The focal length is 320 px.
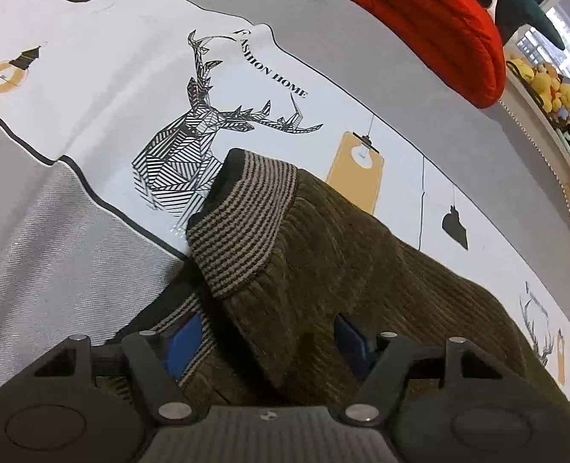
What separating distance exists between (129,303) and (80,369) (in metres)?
0.100

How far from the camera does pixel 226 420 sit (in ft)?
0.185

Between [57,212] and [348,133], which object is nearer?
[57,212]

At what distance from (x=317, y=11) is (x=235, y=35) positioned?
11.52 inches

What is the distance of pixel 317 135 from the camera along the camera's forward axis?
0.990 ft

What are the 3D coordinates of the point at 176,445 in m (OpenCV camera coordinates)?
(-0.020, 0.041, 0.047)

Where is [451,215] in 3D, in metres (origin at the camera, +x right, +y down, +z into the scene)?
(0.210, -0.021, 0.360)

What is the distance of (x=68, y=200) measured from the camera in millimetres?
161

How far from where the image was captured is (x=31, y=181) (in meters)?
0.155

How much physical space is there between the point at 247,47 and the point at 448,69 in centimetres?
56.7

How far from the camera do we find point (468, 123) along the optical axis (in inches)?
22.38

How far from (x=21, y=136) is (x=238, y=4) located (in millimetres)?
359

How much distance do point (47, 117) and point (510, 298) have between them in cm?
56.4

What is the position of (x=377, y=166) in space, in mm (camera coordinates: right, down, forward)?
(99, -70, 325)

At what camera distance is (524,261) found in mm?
440

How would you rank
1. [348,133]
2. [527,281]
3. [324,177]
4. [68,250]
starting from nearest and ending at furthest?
1. [68,250]
2. [324,177]
3. [348,133]
4. [527,281]

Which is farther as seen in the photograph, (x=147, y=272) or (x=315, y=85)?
(x=315, y=85)

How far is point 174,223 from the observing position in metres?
0.195

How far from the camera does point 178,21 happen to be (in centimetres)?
29.3

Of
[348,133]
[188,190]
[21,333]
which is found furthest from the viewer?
[348,133]

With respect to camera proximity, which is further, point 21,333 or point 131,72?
point 131,72

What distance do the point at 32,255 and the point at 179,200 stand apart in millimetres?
104

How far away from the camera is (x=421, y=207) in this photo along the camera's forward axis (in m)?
0.333
